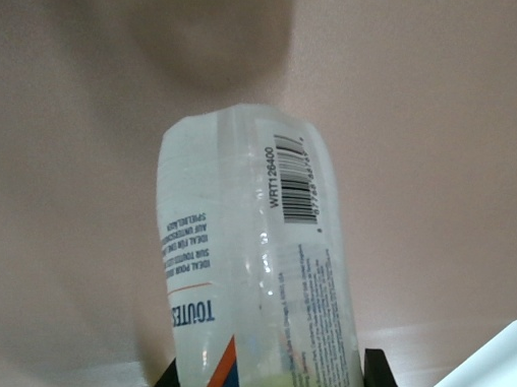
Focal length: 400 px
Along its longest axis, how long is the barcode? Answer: Around 1.2 in, longest side.
